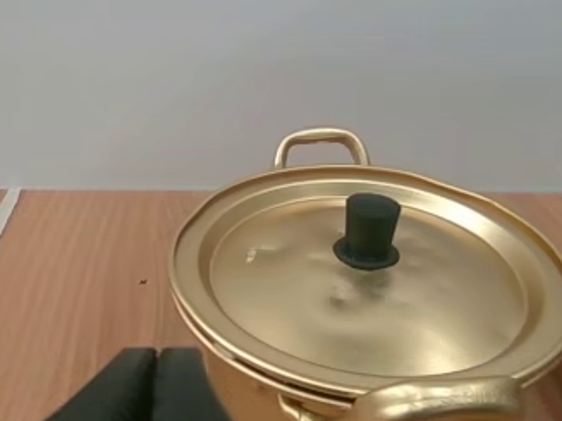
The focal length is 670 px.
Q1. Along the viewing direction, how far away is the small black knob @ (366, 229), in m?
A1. Roughly 0.273 metres.

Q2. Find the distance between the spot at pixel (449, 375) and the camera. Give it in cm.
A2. Roughly 22.9 centimetres.

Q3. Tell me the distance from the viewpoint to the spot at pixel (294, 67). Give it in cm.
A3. Roughly 45.3 centimetres.

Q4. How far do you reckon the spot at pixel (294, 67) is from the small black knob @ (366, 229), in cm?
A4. Roughly 20.9 centimetres.

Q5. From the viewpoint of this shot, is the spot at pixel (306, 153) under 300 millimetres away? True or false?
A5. False.

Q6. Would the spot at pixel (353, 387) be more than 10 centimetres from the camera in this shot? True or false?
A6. True.

